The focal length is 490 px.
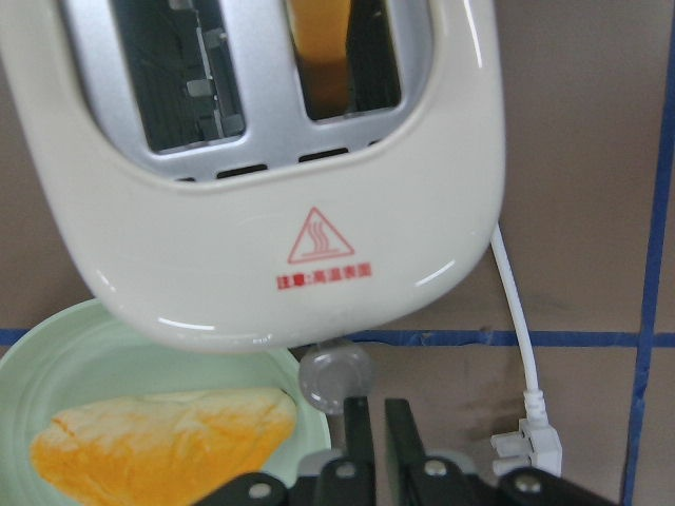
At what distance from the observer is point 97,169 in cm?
12.3

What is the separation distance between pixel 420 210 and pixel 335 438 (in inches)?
8.39

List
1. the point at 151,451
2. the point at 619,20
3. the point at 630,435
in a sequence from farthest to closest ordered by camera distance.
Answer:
the point at 630,435
the point at 619,20
the point at 151,451

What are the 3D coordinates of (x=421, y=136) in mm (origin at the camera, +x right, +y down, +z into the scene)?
(21, -30, 129)

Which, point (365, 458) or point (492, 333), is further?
point (492, 333)

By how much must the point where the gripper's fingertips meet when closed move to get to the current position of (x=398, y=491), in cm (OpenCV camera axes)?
(0.4, 0.4, -3.1)

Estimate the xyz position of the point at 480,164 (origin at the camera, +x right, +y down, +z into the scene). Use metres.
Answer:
(0.037, -0.023, 0.133)

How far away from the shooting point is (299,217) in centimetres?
12.9

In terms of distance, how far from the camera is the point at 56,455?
25.2 centimetres

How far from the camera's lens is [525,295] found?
30.1cm

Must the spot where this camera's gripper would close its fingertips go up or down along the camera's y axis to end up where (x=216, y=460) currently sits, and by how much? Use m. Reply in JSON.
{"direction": "down", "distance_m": 0.049}

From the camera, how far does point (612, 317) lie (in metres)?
0.307

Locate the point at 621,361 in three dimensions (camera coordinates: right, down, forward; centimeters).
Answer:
(17.9, 7.1, 31.2)

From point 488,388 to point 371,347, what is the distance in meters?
0.080

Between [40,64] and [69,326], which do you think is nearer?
[40,64]

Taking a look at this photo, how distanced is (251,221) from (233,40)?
4.7 centimetres

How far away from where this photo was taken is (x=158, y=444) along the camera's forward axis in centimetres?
24.7

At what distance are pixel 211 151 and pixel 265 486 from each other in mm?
83

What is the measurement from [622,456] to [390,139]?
1.012 ft

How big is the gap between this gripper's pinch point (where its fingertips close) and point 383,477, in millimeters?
172

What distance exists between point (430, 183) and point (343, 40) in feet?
0.141

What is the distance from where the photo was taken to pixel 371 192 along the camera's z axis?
130 mm

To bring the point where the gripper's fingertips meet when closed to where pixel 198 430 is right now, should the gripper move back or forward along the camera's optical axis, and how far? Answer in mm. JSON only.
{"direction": "forward", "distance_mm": 92}

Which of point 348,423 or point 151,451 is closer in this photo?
point 348,423

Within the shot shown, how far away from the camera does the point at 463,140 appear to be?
5.15 inches

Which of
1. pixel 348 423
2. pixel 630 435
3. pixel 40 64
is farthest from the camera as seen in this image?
pixel 630 435

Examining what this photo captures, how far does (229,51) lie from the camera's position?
0.127 meters
